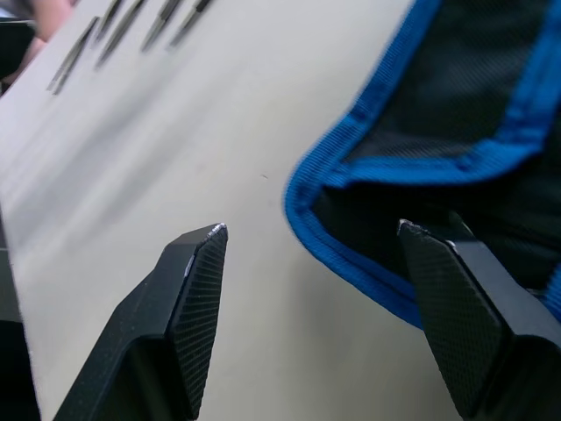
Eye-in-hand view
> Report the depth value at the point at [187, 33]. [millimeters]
280 millimeters
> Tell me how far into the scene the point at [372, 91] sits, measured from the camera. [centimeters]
13.5 centimeters
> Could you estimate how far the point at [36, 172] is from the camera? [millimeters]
331 millimeters
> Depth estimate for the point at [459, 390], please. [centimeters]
6.9 centimeters
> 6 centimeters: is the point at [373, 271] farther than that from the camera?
Yes
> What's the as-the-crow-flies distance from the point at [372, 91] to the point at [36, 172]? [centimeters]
33.6 centimeters
